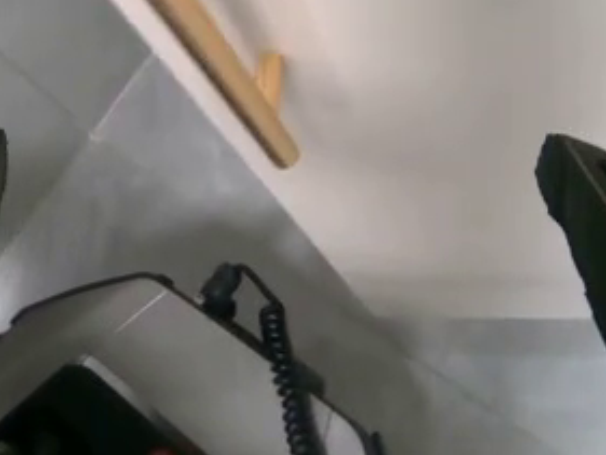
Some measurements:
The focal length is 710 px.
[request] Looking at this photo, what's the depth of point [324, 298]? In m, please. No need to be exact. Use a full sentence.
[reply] The distance from the camera to point [324, 298] is 0.84 metres.
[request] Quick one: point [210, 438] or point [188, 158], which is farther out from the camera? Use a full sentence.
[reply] Between point [188, 158] and point [210, 438], the object deeper in the scene is point [188, 158].
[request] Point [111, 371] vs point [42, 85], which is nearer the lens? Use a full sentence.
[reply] Comparing point [111, 371] and point [42, 85], the smaller distance from the camera belongs to point [111, 371].
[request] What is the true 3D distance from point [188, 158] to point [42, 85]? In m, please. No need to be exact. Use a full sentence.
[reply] The estimated distance from point [42, 85] to point [188, 158] is 0.21 metres.
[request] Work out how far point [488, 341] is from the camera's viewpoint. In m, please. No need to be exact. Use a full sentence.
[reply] Point [488, 341] is at a depth of 0.79 metres.
